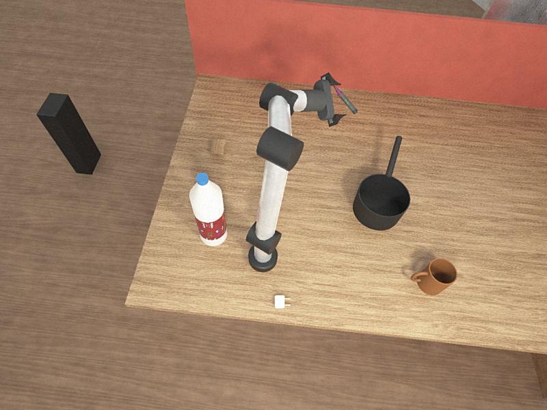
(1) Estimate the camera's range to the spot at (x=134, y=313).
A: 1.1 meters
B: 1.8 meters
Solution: B
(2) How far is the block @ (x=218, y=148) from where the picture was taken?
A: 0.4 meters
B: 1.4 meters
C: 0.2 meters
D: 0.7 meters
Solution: B
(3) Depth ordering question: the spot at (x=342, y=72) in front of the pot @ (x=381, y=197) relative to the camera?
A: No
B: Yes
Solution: A
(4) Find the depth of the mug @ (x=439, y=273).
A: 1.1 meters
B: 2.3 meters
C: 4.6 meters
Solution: A
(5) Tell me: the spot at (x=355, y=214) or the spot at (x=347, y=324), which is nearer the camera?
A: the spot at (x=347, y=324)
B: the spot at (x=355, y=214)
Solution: A
